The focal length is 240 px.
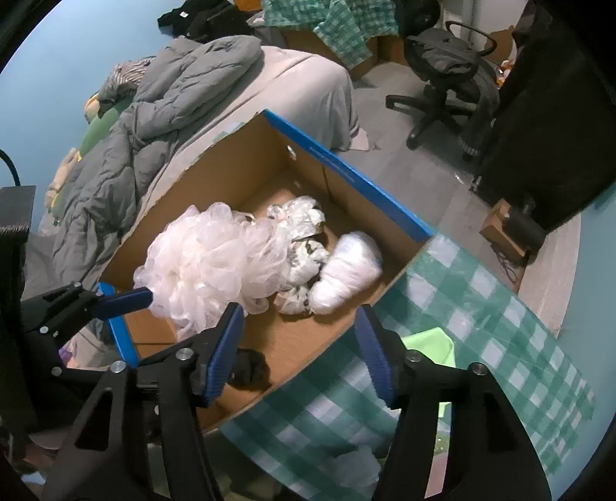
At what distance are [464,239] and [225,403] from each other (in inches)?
42.36

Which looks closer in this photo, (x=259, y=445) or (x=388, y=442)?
(x=388, y=442)

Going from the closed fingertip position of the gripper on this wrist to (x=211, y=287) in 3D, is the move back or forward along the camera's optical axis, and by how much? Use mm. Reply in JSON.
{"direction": "forward", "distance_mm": 64}

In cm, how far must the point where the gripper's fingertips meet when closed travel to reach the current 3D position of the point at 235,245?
10.0

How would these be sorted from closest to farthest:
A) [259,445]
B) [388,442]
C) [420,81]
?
[388,442] < [259,445] < [420,81]

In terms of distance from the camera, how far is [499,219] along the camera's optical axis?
0.76 m

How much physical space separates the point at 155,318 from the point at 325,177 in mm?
294

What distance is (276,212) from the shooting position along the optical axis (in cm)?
29.1

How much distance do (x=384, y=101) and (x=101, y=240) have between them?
5.268 ft

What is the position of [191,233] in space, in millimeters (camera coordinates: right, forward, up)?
(-94, 197, 15)

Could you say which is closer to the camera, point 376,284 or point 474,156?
point 376,284

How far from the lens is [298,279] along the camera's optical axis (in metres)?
0.24

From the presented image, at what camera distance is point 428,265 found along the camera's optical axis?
9.84 inches

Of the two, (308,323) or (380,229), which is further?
(308,323)

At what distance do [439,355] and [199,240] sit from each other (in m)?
0.28

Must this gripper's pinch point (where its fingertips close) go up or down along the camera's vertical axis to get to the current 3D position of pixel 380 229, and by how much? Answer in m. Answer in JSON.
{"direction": "up", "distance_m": 0.057}

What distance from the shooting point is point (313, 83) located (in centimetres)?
76.3

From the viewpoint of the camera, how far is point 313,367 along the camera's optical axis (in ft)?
0.81

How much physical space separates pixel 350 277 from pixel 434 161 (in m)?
1.12

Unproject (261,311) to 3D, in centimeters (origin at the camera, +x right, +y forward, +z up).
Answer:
(-4.0, 25.4, -6.8)

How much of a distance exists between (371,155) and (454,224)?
1.749ft

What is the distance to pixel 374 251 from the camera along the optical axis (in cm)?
23.8

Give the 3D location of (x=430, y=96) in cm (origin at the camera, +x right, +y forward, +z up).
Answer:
(71.6, 93.8, 82.5)

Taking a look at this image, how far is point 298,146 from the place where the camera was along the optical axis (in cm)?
23.5

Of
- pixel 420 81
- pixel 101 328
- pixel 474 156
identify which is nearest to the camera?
pixel 101 328

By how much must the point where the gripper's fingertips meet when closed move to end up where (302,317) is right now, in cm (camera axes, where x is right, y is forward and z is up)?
(0.4, 13.7, -4.1)

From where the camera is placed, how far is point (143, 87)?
72.8 centimetres
